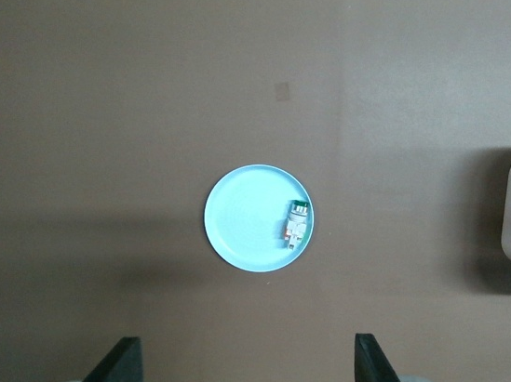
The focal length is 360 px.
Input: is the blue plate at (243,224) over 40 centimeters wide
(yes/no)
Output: No
